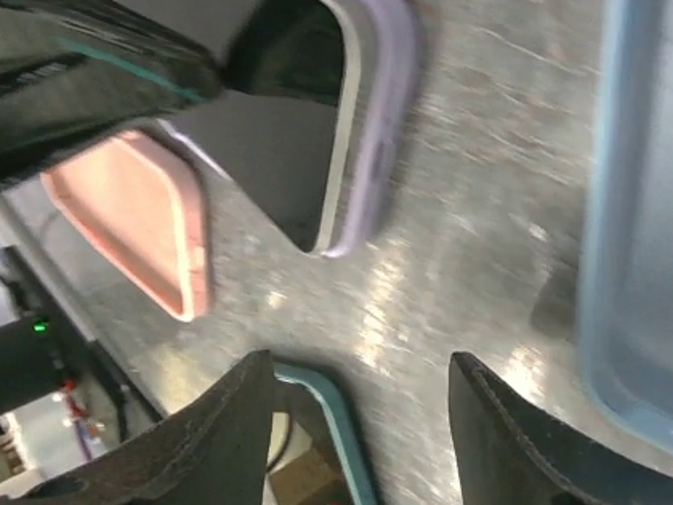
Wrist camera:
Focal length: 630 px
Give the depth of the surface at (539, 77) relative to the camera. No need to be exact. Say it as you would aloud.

Five inches

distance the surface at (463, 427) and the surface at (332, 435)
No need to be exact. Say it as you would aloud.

Four inches

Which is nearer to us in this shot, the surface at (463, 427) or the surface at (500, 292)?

The surface at (463, 427)

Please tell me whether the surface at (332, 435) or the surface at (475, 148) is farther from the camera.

The surface at (332, 435)

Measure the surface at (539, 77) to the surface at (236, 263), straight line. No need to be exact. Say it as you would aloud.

Six inches

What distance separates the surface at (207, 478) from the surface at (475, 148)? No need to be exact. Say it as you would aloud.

Four inches

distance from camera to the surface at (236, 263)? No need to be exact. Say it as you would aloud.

Ten inches

